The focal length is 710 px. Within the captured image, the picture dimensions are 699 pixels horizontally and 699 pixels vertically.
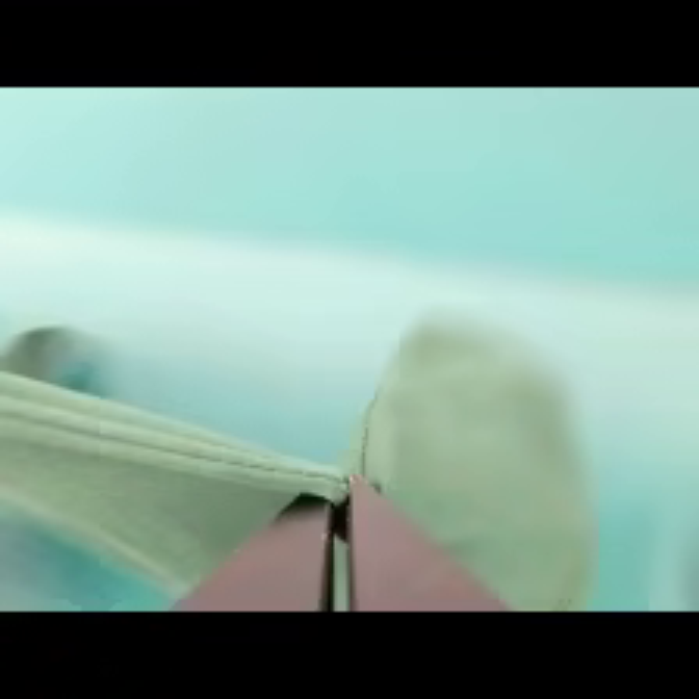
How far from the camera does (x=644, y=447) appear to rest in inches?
22.05

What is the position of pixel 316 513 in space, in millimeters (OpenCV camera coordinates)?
(3, 25, 141)

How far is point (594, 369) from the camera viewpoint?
58.2 cm

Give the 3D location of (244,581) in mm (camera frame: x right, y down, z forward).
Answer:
(-9, 30, 112)

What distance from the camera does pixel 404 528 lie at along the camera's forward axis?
132 mm

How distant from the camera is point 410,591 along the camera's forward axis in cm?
10.7

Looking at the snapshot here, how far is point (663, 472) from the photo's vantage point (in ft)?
1.816

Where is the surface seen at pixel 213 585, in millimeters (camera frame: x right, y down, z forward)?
(-14, 31, 112)

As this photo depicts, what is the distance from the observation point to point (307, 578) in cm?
11.4

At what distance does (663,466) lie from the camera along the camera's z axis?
1.822ft

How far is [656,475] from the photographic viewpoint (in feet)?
1.813

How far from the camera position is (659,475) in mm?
553
